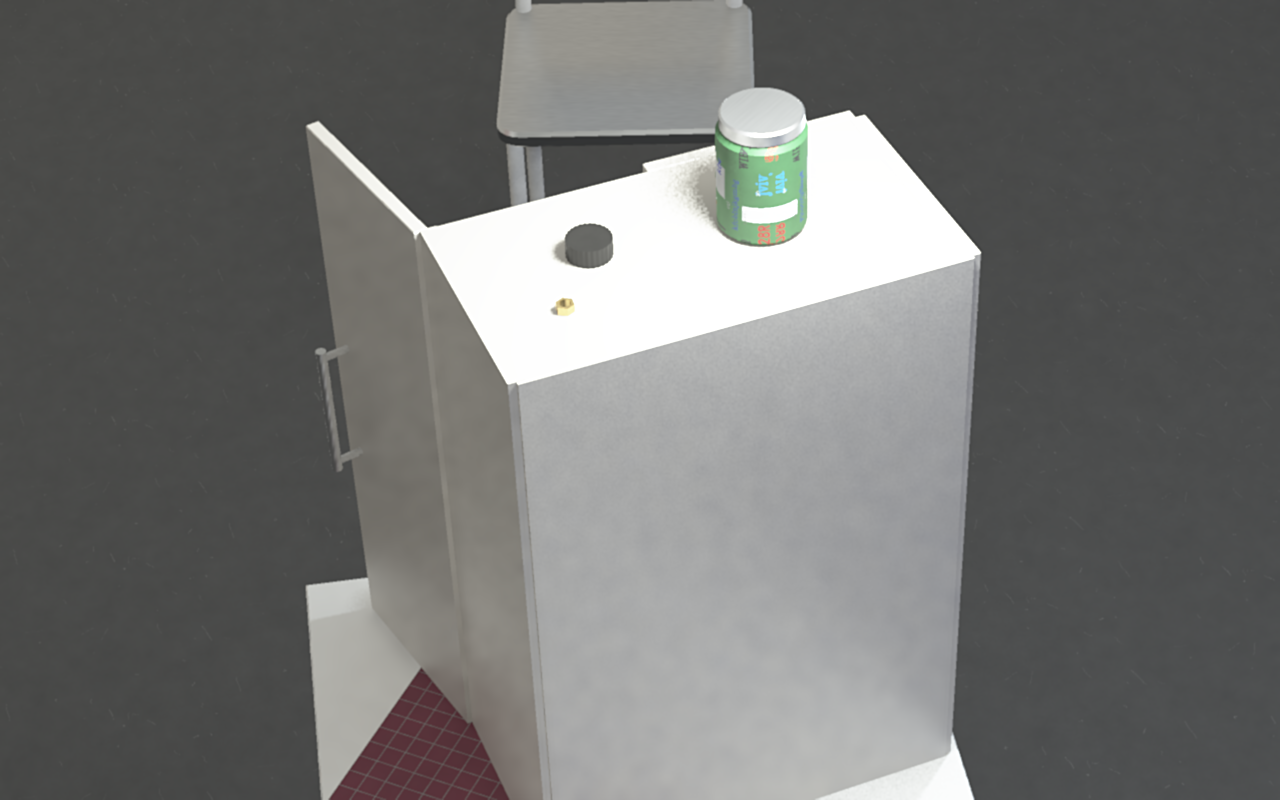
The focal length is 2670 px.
Q: What depth does the camera see the jar at (x=761, y=166) at, in centimetres?
A: 237
Q: What's the camera's distance to the nut at (x=565, y=306), in centimetres?
A: 238
Q: How far does the cap at (x=589, y=245) lie from the point of view of this shot, in centimetres?
A: 241
Q: distance from the cap at (x=589, y=245) to the jar at (x=761, y=166), in centimetres?
A: 17
Q: Has the spot at (x=907, y=402) got more than 500 cm of space between it and the camera?
A: no
Q: Taking 330 cm as the threshold, is the spot at (x=779, y=129) beyond it from the camera?
A: no
Q: Can you tell me which is farther away, the spot at (x=574, y=291) or the spot at (x=1008, y=554)?
A: spot at (x=1008, y=554)
